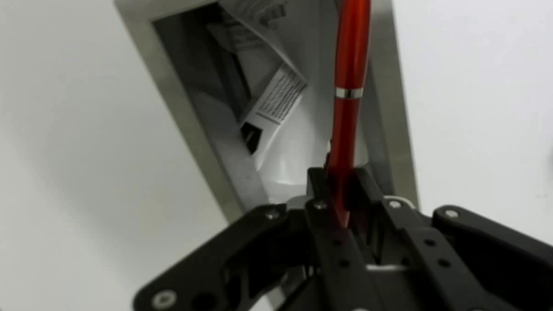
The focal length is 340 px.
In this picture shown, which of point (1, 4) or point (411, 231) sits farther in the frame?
point (1, 4)

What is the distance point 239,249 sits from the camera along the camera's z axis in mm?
101

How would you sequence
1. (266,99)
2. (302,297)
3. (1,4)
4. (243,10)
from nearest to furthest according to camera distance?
(302,297) → (1,4) → (243,10) → (266,99)

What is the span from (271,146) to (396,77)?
219 millimetres

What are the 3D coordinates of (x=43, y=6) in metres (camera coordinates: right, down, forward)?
(-0.161, -0.103, 0.234)

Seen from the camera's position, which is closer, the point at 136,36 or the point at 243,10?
the point at 136,36

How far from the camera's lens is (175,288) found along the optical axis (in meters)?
0.09

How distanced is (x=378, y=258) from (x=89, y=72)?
0.803ft

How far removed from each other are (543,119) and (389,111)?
0.15 m

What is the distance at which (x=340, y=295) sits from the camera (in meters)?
0.07

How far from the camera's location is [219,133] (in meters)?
0.29

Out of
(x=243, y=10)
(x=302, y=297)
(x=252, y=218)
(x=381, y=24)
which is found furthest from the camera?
(x=243, y=10)

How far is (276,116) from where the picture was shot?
0.40m

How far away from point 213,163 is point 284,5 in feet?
0.74

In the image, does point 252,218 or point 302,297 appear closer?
point 302,297

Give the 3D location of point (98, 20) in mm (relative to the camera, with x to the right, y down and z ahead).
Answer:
(-125, -95, 238)

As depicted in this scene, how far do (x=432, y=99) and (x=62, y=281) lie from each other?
0.44 metres

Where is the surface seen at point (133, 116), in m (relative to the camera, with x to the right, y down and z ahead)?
(-0.117, -0.032, 0.276)

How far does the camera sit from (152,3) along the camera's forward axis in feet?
0.68

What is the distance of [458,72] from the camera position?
0.26m

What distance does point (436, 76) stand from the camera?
26.7 centimetres

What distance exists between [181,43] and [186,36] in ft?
0.06

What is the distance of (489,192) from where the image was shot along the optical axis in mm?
320
